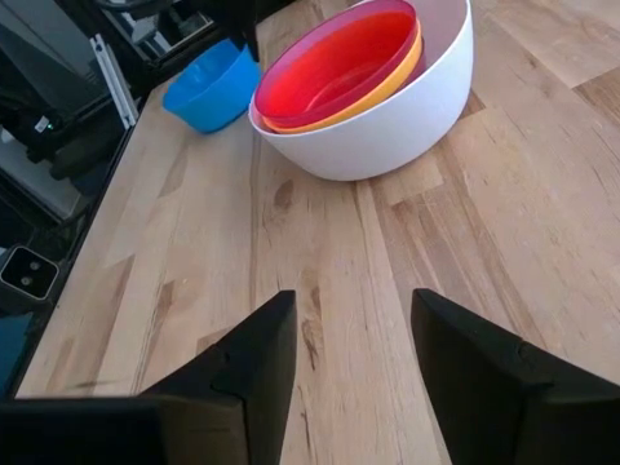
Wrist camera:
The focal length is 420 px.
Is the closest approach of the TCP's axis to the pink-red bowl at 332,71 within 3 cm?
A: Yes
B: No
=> B
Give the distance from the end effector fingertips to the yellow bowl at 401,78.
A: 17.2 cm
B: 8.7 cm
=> A
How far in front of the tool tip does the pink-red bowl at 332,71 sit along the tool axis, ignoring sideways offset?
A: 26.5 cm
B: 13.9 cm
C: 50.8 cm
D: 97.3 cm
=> A
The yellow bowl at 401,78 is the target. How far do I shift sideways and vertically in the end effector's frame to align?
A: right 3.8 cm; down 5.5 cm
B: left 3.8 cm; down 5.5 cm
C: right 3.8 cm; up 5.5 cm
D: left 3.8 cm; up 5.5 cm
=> C
